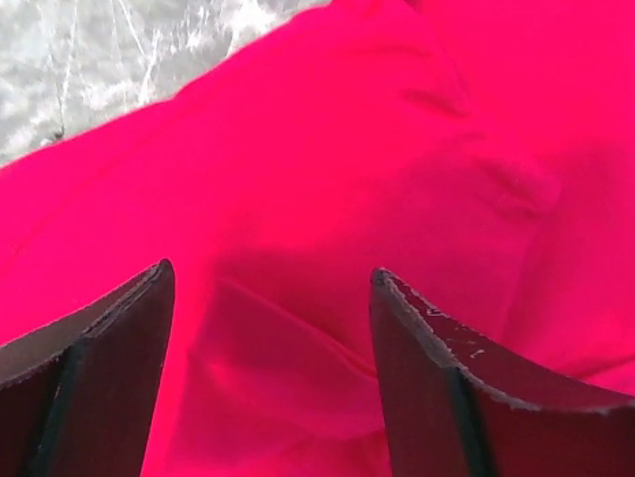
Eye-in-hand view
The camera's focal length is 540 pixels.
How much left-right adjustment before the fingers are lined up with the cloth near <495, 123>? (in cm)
Right: 7.9 centimetres.
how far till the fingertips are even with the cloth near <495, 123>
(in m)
0.069 metres.
